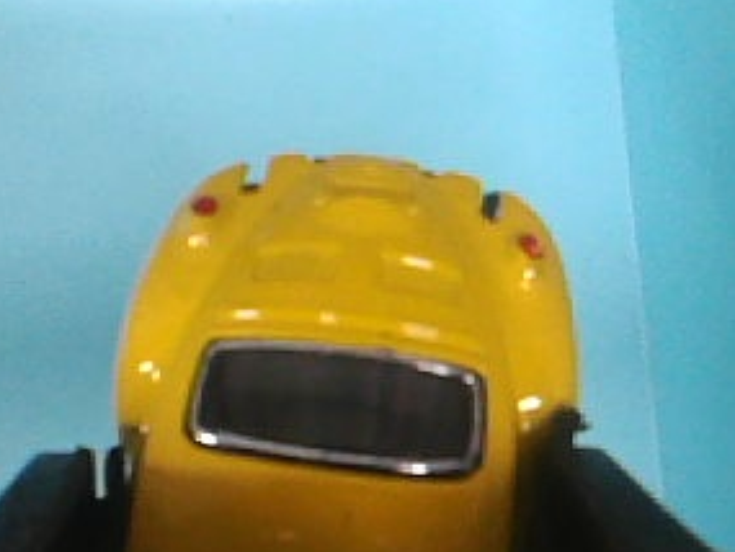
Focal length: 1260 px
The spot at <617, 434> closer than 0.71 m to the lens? Yes
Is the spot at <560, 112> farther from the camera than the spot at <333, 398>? Yes
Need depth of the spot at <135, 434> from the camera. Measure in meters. 0.114 m
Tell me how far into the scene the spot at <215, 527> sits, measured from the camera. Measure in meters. 0.109 m
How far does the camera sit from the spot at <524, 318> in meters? 0.123 m
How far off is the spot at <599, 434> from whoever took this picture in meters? 0.295 m
